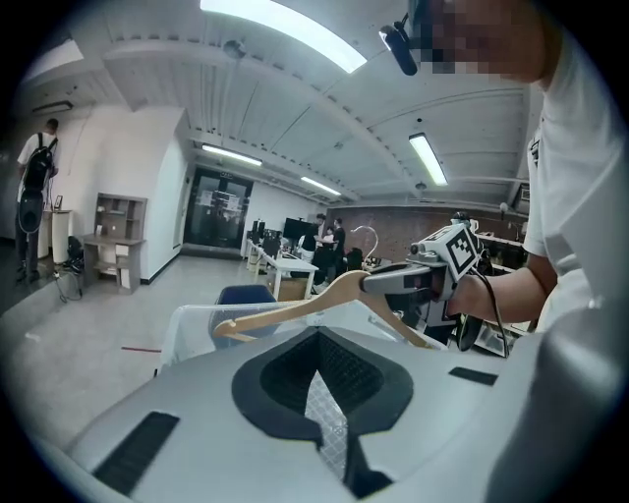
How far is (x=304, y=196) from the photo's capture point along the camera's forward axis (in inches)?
208.95

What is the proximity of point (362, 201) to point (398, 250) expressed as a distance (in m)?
2.007

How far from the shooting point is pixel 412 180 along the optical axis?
2.698 m

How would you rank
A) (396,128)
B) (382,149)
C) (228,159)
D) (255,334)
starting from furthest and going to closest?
(228,159) → (382,149) → (396,128) → (255,334)

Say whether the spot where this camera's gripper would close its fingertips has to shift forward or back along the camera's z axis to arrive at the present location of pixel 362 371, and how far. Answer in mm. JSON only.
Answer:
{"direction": "back", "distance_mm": 46}

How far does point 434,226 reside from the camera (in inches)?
110.95

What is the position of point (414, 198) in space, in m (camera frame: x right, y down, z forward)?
(2.573, -1.353, 3.259)

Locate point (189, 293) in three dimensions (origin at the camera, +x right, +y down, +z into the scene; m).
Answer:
(-2.003, 0.672, 1.921)

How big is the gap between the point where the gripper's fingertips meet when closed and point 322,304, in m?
0.111

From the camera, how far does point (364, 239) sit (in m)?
4.361

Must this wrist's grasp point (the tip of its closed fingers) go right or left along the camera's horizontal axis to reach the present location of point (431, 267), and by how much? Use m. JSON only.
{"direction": "right", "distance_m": 0.164}

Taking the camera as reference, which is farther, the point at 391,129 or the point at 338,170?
the point at 338,170

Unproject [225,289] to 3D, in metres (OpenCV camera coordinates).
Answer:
(-0.491, 0.211, 0.741)

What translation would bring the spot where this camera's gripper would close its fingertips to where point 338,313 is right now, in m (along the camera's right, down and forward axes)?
(0.096, 0.211, 0.483)

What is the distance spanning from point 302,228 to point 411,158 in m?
3.882

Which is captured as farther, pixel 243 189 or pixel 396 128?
pixel 243 189

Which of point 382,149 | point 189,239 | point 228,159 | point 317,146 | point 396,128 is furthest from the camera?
point 189,239

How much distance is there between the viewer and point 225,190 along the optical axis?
418.4 centimetres

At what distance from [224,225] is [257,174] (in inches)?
77.69

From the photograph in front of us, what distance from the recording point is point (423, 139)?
120.7cm

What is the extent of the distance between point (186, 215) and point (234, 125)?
3.197m

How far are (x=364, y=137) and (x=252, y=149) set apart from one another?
2.392 meters

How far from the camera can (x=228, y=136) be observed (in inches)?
92.30

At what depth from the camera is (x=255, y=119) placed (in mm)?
1862

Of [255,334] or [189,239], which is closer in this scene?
[255,334]

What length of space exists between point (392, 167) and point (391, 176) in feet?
2.589

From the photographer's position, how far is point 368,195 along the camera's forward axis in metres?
4.420
